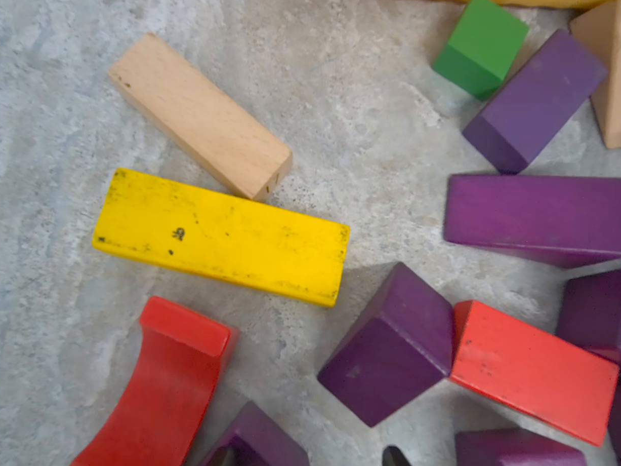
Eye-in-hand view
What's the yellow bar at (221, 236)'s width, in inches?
1.2

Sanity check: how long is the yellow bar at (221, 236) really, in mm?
89

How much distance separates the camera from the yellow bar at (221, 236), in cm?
12.3

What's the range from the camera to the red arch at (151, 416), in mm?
114

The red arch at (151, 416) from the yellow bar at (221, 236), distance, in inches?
2.4

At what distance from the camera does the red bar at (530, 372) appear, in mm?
124

